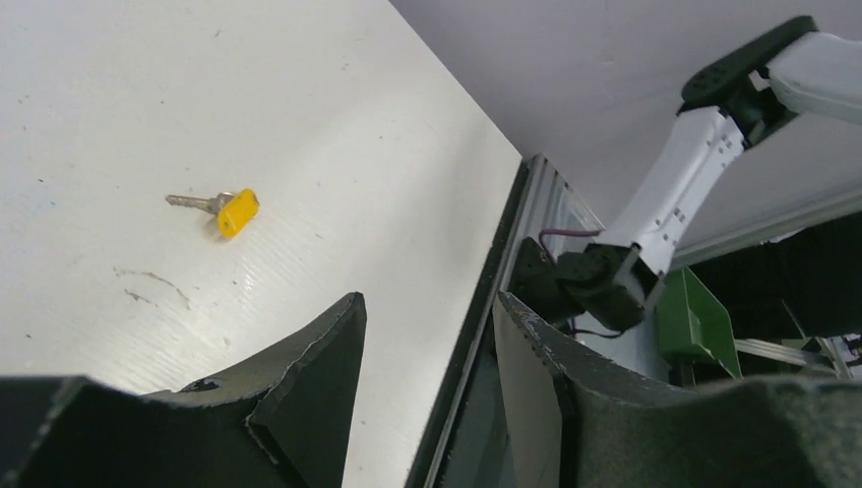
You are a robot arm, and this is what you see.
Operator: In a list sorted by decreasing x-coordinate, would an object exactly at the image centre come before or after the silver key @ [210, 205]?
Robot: before
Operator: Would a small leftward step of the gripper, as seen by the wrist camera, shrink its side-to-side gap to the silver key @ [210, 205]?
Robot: yes
